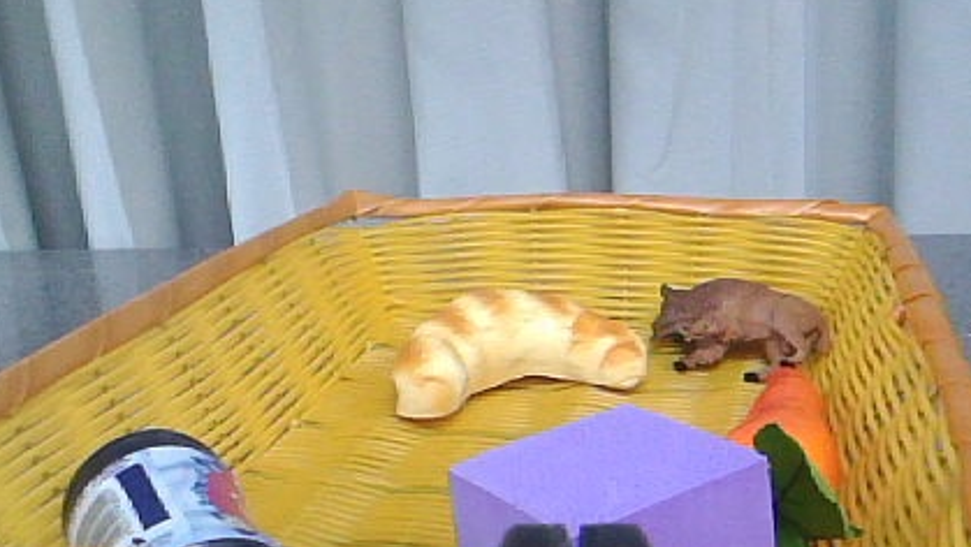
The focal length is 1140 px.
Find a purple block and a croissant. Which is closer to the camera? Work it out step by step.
Purple block: pixel (626, 492), depth ≈ 27.2 cm
Croissant: pixel (515, 346), depth ≈ 49.5 cm
Comparison: 27.2 < 49.5
Closer to the camera: purple block
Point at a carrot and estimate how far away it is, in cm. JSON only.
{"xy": [789, 439], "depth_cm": 29.4}
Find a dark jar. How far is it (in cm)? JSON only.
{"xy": [165, 499], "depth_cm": 30.3}
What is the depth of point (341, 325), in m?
0.537
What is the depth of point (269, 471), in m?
0.435
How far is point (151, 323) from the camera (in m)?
0.412
